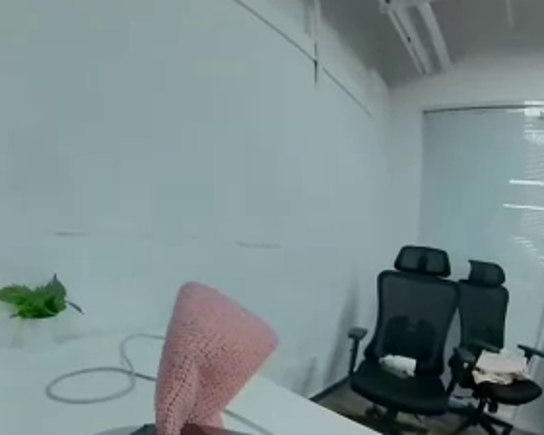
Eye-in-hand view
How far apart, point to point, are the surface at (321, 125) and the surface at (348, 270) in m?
0.99
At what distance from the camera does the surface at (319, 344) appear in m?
1.86
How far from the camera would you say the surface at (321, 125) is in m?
1.79
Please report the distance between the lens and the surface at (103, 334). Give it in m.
0.74
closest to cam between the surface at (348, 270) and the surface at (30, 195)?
surface at (30, 195)
